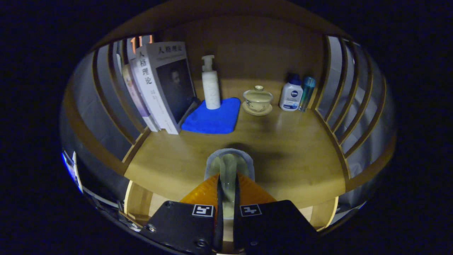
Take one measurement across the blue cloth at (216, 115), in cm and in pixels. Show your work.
Real size ~ 12.9 cm
Edge pixels: (188, 115), (237, 115)
Size in the image = 237 - 188 = 49 px
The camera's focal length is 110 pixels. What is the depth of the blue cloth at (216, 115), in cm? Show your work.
Depth = focal length * real size / size in the image = 110 * 12.9 / 49 = 29.0 cm
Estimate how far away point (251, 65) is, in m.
0.270
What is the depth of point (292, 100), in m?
0.297
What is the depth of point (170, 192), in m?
0.157
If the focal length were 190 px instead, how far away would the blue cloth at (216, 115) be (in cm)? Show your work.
Depth = focal length * real size / size in the image = 190 * 12.9 / 49 = 50.0 cm
